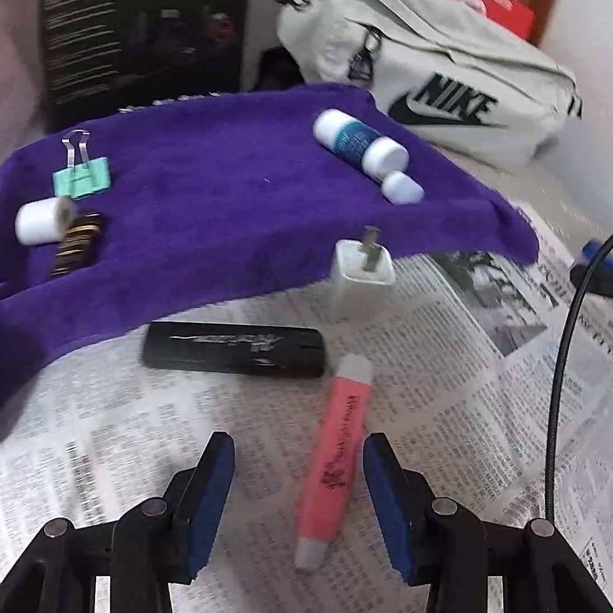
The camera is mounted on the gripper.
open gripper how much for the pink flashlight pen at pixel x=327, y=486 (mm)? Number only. 16
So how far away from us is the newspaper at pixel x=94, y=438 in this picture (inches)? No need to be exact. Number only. 5
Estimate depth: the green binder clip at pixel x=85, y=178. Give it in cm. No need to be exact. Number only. 19
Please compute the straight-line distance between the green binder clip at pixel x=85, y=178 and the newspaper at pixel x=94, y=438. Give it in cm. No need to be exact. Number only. 19
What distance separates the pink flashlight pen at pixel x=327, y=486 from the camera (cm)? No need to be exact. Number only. 11
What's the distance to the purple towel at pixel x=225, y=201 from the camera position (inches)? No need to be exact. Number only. 8
